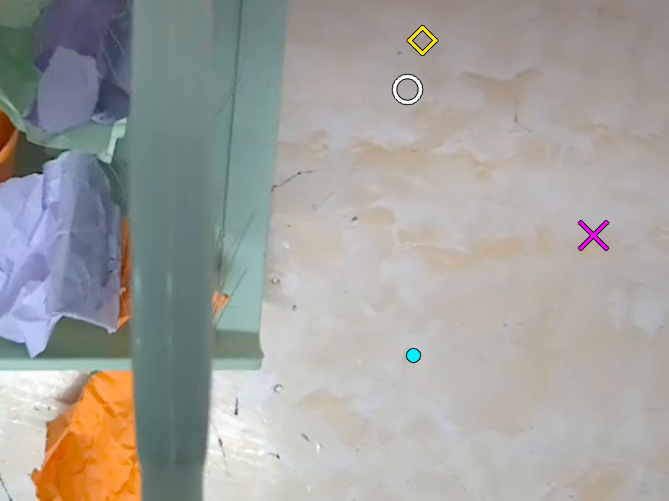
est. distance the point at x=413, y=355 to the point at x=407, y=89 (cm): 9.5
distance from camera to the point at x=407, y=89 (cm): 25.8
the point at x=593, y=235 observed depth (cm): 28.9
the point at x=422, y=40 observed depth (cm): 25.6
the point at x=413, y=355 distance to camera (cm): 28.2
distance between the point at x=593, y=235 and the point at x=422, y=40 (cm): 9.6
